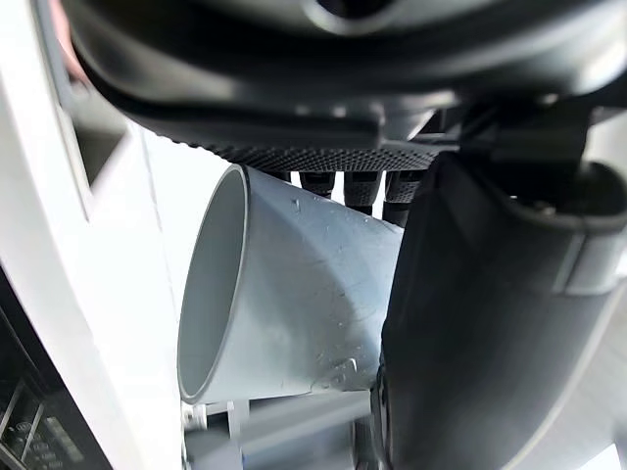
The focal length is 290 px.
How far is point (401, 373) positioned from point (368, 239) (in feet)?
0.150

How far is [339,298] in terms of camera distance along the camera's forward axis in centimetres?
9.2

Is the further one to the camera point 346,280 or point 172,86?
point 346,280

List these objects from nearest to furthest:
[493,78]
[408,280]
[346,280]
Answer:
1. [493,78]
2. [408,280]
3. [346,280]

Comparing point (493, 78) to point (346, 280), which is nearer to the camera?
point (493, 78)

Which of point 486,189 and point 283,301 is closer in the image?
point 486,189

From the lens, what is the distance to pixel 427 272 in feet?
0.205

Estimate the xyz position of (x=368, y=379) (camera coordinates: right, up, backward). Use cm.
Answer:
(1.4, -4.4, -9.8)

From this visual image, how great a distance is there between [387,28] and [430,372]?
0.065 metres

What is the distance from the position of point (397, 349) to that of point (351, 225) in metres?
0.045

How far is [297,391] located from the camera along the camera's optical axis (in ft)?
0.310

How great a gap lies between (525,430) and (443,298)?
0.033 meters

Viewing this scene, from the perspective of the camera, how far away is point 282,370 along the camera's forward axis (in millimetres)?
88

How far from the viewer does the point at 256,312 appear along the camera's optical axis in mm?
80

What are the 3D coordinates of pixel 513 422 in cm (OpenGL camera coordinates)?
(3.9, -3.6, -6.1)

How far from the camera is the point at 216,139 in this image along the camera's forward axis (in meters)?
0.062

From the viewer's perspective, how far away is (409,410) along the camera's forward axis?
0.072 metres

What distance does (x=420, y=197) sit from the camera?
6.2cm

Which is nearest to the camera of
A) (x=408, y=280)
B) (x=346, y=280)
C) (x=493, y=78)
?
(x=493, y=78)

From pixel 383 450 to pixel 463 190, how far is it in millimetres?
74

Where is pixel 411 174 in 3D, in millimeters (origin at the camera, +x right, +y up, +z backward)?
(31, 27, -109)

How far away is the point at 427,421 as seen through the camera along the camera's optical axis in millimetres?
68
